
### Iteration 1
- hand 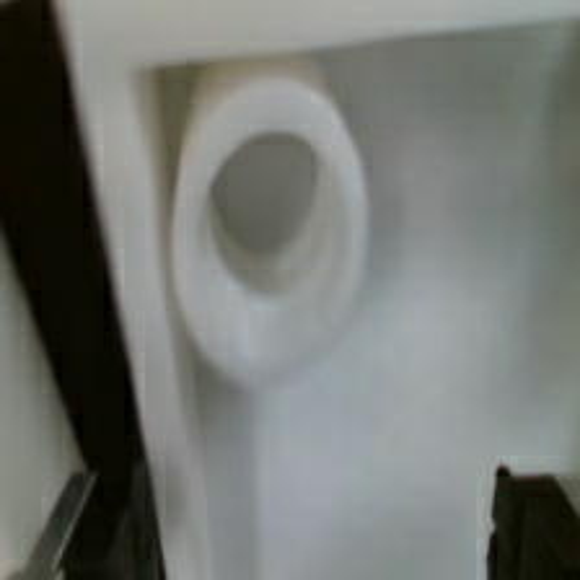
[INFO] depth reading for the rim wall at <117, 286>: 96 millimetres
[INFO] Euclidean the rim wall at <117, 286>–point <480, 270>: 93 millimetres
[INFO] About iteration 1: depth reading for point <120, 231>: 92 millimetres

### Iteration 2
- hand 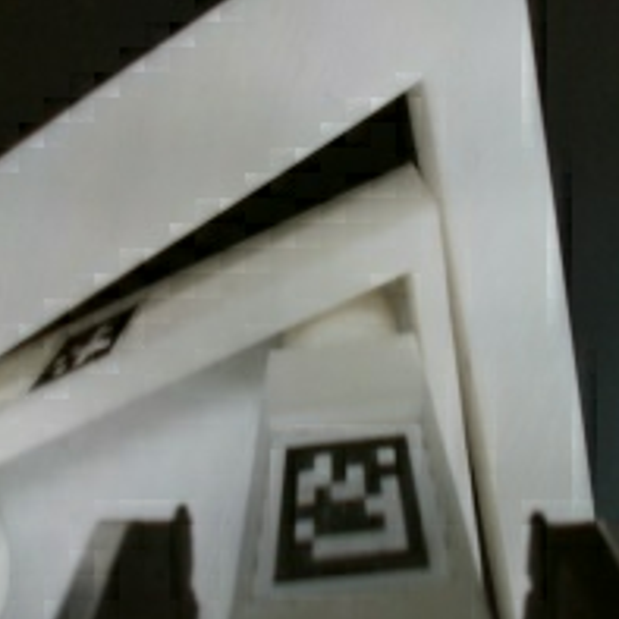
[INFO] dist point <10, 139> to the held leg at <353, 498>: 100 millimetres

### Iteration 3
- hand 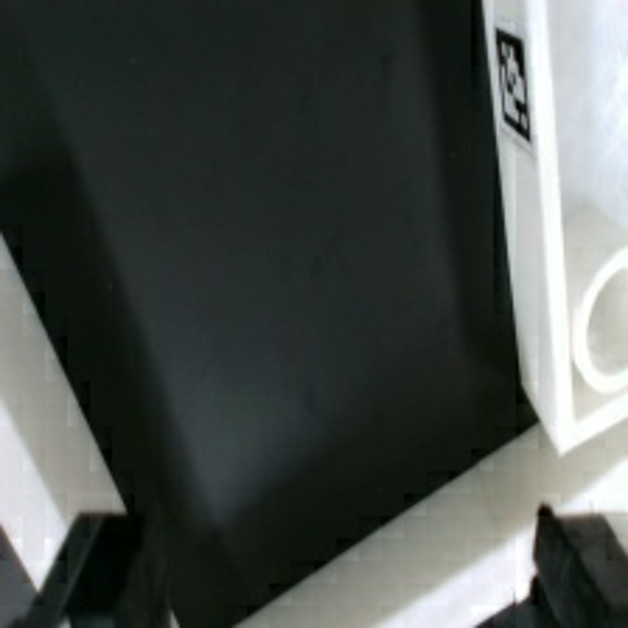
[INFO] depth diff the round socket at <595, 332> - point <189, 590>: -39 millimetres
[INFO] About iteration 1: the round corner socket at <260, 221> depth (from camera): 97 millimetres

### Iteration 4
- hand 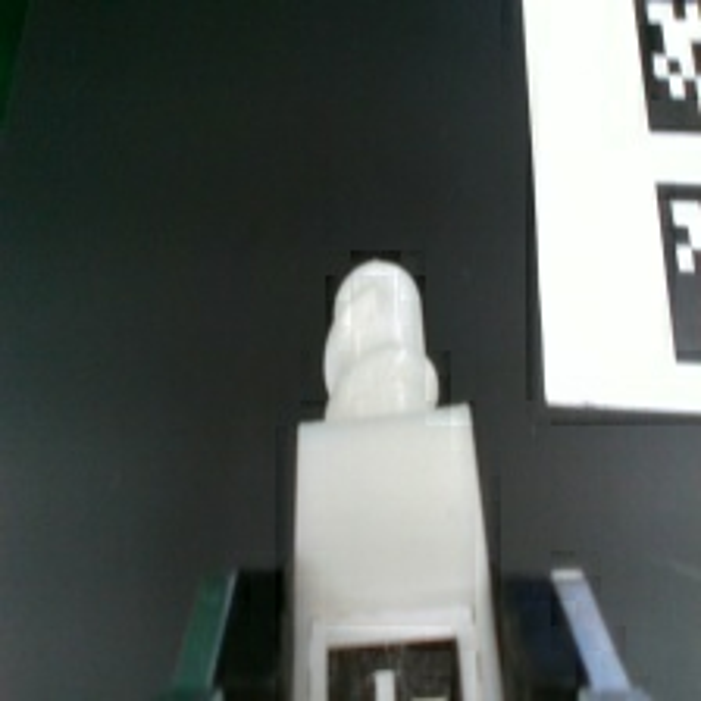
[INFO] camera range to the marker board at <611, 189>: 213 millimetres
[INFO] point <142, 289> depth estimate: 208 millimetres
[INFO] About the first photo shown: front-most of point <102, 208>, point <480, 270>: point <102, 208>

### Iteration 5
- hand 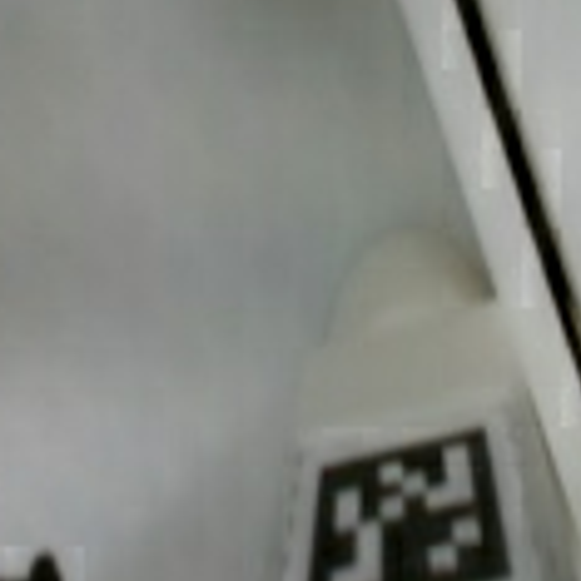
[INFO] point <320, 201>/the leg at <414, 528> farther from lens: point <320, 201>
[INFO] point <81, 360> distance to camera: 149 millimetres
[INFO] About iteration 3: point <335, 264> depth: 179 millimetres
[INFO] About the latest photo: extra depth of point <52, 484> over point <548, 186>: 48 millimetres
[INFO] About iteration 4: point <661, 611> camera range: 179 millimetres
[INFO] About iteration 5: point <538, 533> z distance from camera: 78 millimetres
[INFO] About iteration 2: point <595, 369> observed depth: 133 millimetres
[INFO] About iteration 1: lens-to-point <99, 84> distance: 82 millimetres
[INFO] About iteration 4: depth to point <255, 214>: 214 millimetres
